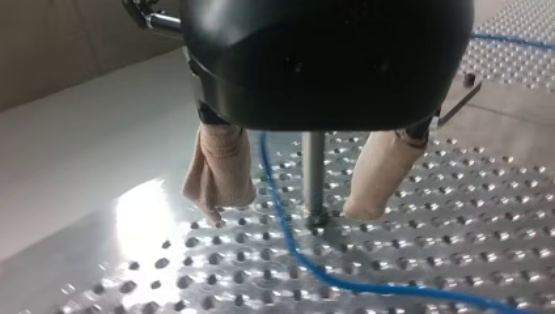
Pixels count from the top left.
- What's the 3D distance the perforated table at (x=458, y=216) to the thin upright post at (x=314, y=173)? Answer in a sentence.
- The direct distance between the perforated table at (x=458, y=216) and the thin upright post at (x=314, y=173) works out to 0.09 m.
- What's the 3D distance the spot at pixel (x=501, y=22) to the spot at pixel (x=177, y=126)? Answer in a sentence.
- The direct distance between the spot at pixel (x=501, y=22) and the spot at pixel (x=177, y=126) works out to 1.45 m.
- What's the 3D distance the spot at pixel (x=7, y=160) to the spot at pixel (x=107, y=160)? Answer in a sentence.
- The direct distance between the spot at pixel (x=7, y=160) and the spot at pixel (x=107, y=160) works out to 0.43 m.
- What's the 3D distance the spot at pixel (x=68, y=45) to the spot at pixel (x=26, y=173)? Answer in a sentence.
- The direct distance between the spot at pixel (x=68, y=45) and the spot at pixel (x=26, y=173) works out to 0.96 m.
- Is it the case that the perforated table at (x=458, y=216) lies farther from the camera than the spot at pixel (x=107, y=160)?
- no
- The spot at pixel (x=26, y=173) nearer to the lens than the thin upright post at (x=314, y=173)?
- no
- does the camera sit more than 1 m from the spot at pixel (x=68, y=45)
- yes
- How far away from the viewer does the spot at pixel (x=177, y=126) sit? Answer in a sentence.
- In camera coordinates, the spot at pixel (x=177, y=126) has a depth of 1.78 m.
